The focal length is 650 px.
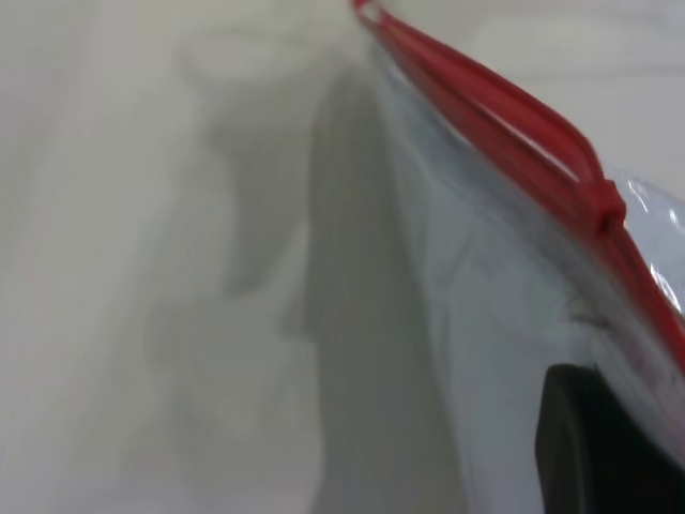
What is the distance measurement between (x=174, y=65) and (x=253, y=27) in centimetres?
5.2

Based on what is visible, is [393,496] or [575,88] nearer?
[393,496]

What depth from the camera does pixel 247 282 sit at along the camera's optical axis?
302 mm

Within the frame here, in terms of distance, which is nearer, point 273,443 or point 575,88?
point 273,443

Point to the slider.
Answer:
(605, 205)

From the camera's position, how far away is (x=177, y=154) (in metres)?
0.325

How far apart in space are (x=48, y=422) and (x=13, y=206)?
0.101 metres

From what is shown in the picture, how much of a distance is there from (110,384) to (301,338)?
8.1 cm

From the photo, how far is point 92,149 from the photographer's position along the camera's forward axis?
318 mm

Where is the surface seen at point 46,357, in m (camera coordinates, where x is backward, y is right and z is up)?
(-0.272, -0.124, -0.038)

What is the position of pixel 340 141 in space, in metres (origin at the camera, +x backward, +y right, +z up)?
(-0.342, -0.005, 0.064)

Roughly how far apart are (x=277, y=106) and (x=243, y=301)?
0.371 feet

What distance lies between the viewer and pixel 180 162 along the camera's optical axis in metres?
0.324

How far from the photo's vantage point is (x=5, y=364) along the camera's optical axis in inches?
10.54

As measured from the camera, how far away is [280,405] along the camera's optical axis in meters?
0.280

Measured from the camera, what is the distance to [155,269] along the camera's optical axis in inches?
11.71

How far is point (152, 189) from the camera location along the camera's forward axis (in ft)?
1.032
